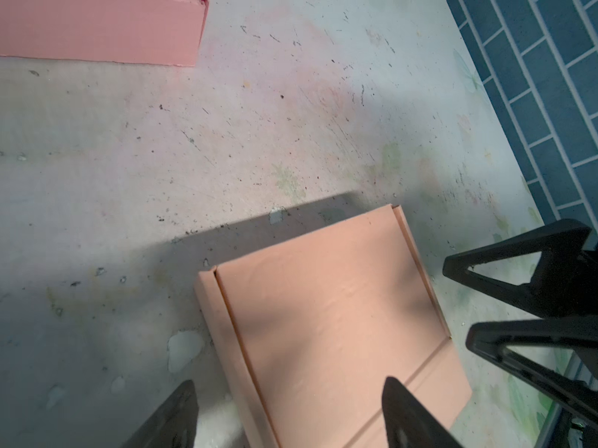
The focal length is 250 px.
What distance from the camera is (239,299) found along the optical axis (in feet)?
0.378

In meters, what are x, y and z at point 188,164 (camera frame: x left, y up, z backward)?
(0.074, 0.036, -0.167)

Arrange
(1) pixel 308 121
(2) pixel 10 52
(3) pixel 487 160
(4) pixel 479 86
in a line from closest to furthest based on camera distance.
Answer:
(2) pixel 10 52, (1) pixel 308 121, (3) pixel 487 160, (4) pixel 479 86

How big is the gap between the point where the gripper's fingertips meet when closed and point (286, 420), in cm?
3.1

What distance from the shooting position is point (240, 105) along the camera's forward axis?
204 mm

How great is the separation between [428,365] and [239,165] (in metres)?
0.185

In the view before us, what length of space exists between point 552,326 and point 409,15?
475mm

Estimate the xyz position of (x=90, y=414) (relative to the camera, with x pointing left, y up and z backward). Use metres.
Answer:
(0.096, -0.082, -0.105)

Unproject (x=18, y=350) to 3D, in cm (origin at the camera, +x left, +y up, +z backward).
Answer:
(12.3, -5.1, -10.1)

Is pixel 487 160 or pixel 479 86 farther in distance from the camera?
pixel 479 86

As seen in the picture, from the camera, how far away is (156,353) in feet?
0.411

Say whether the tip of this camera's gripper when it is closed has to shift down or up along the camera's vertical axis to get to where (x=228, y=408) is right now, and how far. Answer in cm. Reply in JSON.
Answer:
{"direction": "down", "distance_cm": 3.9}

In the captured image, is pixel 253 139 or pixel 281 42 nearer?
pixel 253 139

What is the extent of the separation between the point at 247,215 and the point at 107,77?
116 mm

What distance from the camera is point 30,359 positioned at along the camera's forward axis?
4.00 inches

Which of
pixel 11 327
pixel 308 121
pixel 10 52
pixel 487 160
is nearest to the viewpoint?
pixel 11 327

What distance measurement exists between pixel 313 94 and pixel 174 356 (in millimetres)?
237

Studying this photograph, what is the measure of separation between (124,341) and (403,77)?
0.410m

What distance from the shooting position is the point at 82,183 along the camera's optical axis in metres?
0.133

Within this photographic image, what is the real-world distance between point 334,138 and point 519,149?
0.523 metres

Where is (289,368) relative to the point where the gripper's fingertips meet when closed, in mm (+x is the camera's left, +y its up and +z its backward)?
(0, -7, -27)

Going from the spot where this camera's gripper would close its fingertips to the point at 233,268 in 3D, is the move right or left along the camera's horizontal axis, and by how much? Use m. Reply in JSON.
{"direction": "left", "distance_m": 0.027}

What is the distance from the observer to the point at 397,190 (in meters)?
0.280

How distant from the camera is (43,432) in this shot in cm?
9.6

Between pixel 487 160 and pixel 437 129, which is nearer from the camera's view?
pixel 437 129

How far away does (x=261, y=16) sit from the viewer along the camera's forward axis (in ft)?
0.817

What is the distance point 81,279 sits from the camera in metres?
0.120
